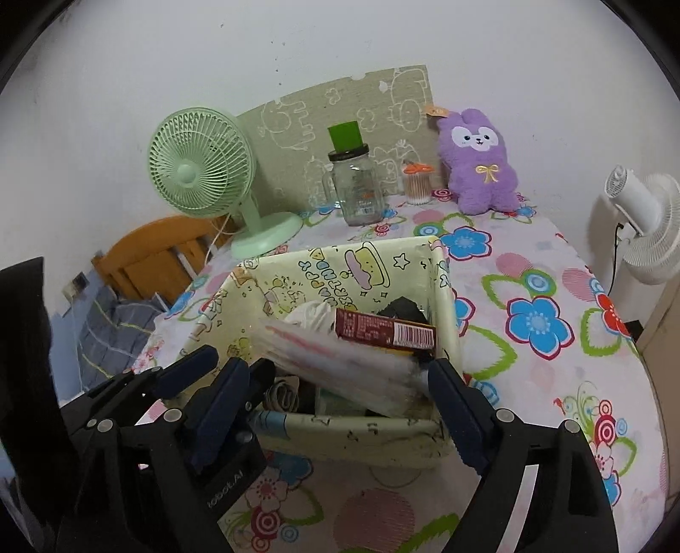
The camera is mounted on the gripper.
Question: What's the camera depth reading for point x=480, y=148, in m? Just the number.
Answer: 0.353

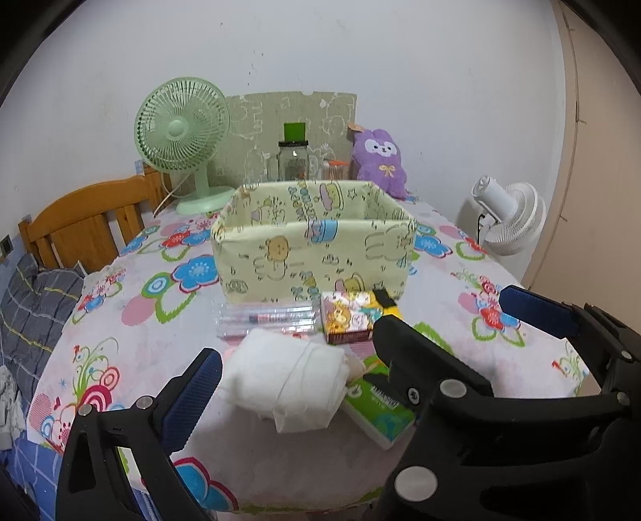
Question: What's the camera depth reading for point x=260, y=200, in m? Just the number.
Answer: 0.328

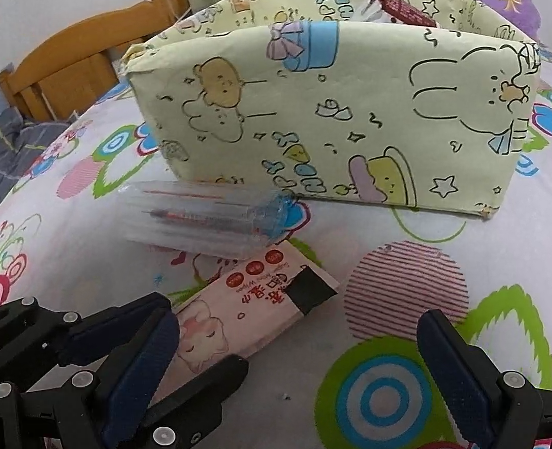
Question: What's the camera depth reading for point x=531, y=400, in m? Just the number.
Answer: 0.052

